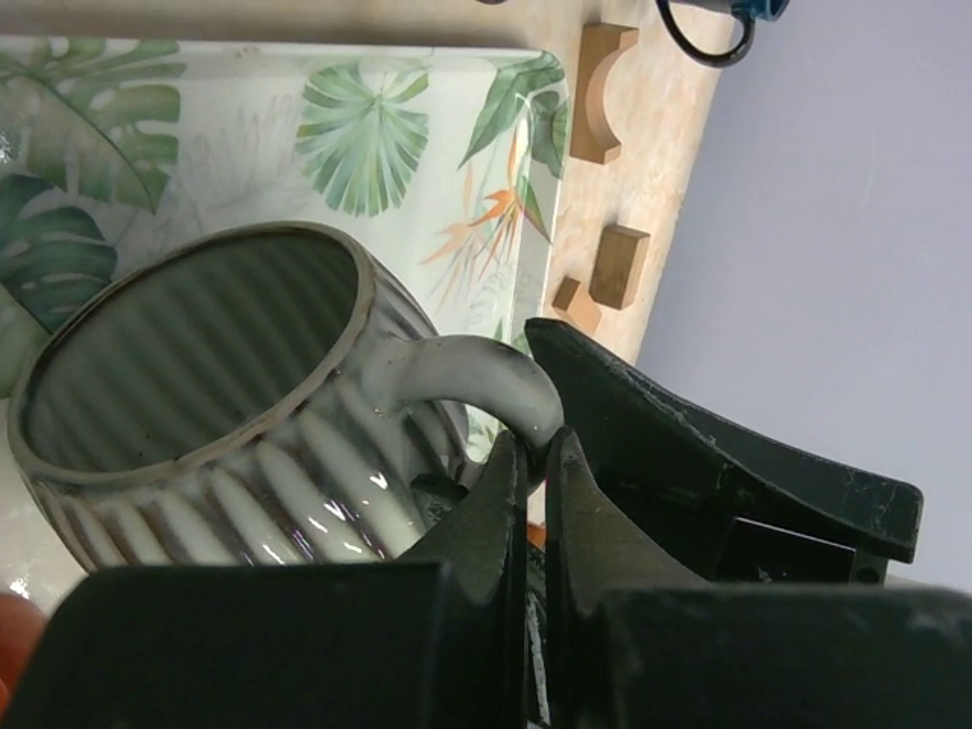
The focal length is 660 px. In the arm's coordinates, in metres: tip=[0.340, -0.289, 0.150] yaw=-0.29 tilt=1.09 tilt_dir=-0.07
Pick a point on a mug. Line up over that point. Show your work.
Mug: at (293, 327)
Going straight down, the gripper lands at: (289, 351)
Offset right in the image: about 0.004 m
Offset up in the image: about 0.004 m
Image right, in the arm's axes = (cos(yaw), sin(yaw)) = (cos(-0.29), sin(-0.29)) = (0.958, -0.286)
Image up, in the arm's axes = (-sin(yaw), cos(yaw)) = (0.286, 0.958)
Move = offset right * image right + offset up * image up = 0.004 * (0.958, -0.286) + 0.004 * (0.286, 0.958) = (0.005, 0.003) m
New position = tip + move = (0.340, -0.289) + (0.005, 0.003) = (0.345, -0.286) m
Length of the move = sqrt(0.005^2 + 0.003^2) = 0.006 m
Lined up already (within 0.02 m)? 0.006 < 0.02, so yes
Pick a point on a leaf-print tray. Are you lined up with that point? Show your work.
Leaf-print tray: at (84, 151)
Going straight down, the gripper lands at: (289, 351)
Offset right in the image: about -0.006 m
Offset up in the image: about 0.048 m
Image right, in the arm's axes = (cos(yaw), sin(yaw)) = (cos(-0.29), sin(-0.29)) = (0.958, -0.286)
Image up, in the arm's axes = (-sin(yaw), cos(yaw)) = (0.286, 0.958)
Move = offset right * image right + offset up * image up = -0.006 * (0.958, -0.286) + 0.048 * (0.286, 0.958) = (0.008, 0.048) m
New position = tip + move = (0.340, -0.289) + (0.008, 0.048) = (0.348, -0.241) m
Length of the move = sqrt(0.008^2 + 0.048^2) = 0.049 m
Lined up (within 0.02 m)? 0.049 >= 0.02, so no
